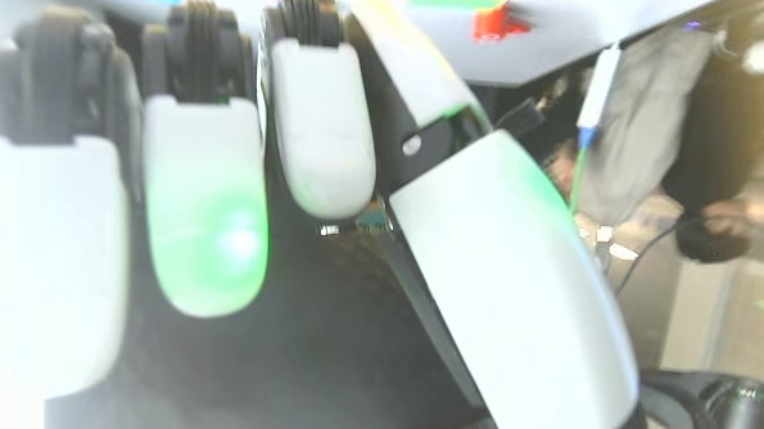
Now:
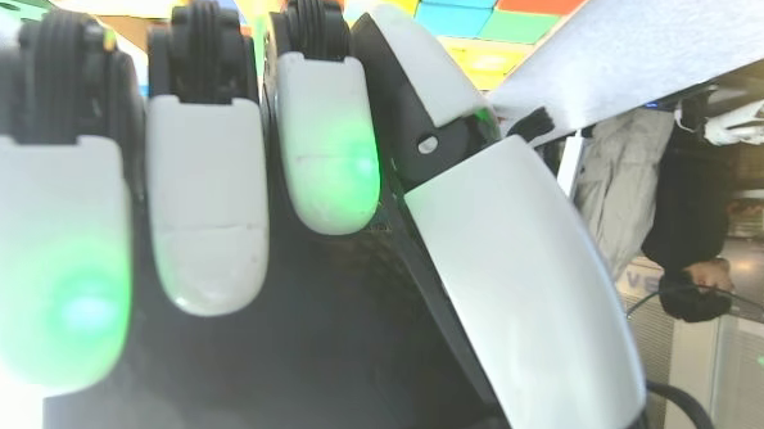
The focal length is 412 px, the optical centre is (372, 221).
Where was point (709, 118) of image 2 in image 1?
[756, 41]
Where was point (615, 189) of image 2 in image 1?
[639, 121]
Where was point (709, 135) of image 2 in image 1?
[753, 61]
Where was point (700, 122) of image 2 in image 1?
[745, 46]
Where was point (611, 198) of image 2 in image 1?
[633, 131]
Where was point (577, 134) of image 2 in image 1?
[613, 46]
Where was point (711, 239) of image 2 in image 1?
[735, 177]
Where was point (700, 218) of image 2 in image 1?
[726, 155]
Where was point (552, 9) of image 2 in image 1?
out of view
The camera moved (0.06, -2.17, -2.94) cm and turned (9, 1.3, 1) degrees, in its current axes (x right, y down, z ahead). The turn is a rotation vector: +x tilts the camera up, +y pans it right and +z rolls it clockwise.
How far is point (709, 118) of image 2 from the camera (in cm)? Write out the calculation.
Same point in image 1: (756, 41)
Lens distortion: too large to triangulate
Estimated depth ≈ 91.2 cm
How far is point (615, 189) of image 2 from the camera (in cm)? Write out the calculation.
Same point in image 1: (639, 121)
Lens distortion: too large to triangulate
Estimated depth ≈ 132.0 cm
